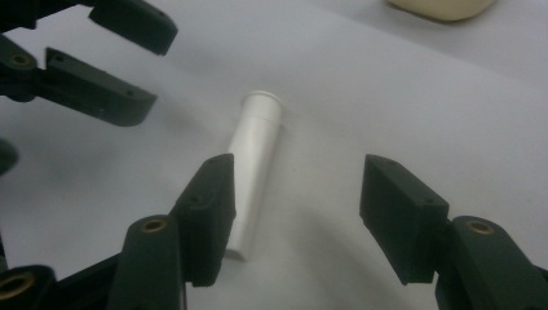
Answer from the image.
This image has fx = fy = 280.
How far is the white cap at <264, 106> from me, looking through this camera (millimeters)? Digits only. 158
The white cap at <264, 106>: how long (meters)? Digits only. 0.02
